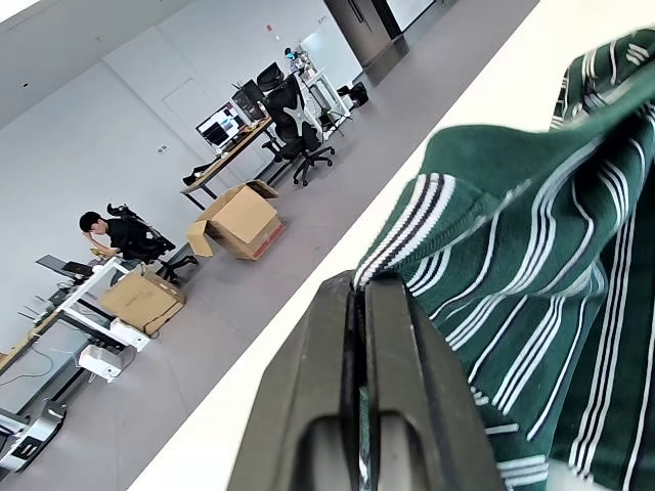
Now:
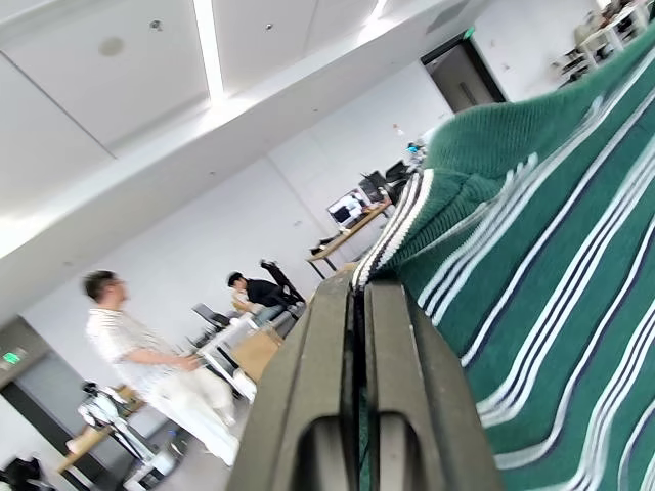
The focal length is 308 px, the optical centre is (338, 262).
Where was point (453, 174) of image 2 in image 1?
moved
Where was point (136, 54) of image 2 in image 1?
out of view
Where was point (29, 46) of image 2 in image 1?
out of view
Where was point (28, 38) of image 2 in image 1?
out of view
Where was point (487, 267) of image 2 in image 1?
moved
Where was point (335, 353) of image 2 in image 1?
on the gripper
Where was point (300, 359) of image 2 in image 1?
on the gripper
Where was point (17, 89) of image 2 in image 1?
out of view
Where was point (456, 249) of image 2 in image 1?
moved
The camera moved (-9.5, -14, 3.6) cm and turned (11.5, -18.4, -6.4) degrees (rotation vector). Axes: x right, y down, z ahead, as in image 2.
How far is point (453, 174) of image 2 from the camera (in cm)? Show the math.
Match in image 1: it moved, so can't triangulate
Estimated depth ≈ 8.7 cm
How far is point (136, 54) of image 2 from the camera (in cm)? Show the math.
Match in image 1: out of view, so can't triangulate
Estimated depth ≈ 207.0 cm
